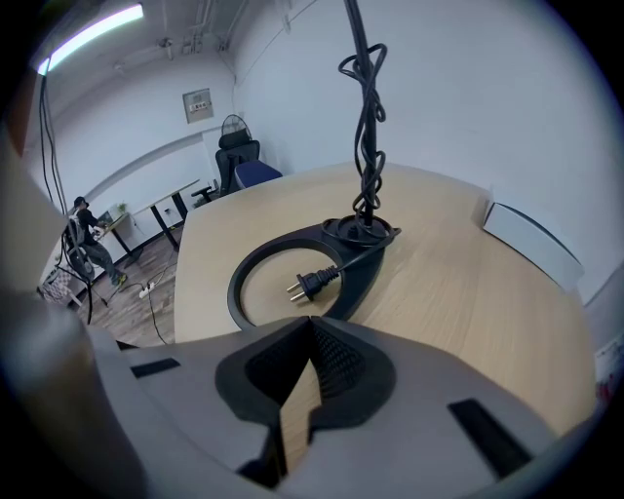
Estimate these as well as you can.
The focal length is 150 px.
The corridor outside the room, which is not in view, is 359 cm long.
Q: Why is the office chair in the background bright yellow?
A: The office chair in the background is not yellow; it is black.
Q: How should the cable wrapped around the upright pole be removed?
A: Unwind it gently, without pulling hard.
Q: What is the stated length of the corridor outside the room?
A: 359 cm
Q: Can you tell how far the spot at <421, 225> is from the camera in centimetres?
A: about 23 cm
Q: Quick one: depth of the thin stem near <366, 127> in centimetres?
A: about 12 cm
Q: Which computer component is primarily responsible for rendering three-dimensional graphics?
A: The graphics processing unit (GPU)
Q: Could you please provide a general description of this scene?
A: The photograph shows an indoor room with white walls, viewed from above a light wood-coloured tabletop. A black stand with a ring-shaped base and a cable wound around its pole rests on the table, with the gripper in the foreground. In the background there are a black office chair, further desks and a person at the left.
